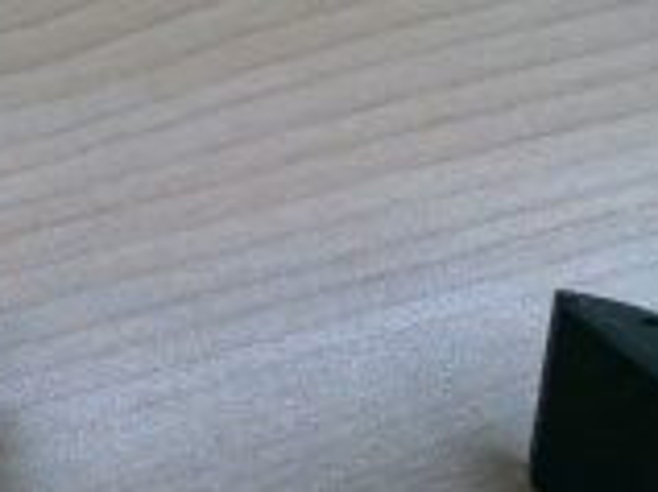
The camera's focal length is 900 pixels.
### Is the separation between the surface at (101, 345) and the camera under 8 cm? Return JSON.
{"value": false}

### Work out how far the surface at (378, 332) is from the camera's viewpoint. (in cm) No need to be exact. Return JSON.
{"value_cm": 12}

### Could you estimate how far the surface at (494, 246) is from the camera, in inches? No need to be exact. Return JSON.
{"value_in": 5}

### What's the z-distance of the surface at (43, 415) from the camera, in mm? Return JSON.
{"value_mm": 106}

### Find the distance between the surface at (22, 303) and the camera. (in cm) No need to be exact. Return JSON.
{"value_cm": 11}

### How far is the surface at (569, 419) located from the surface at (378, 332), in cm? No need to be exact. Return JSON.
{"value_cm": 3}

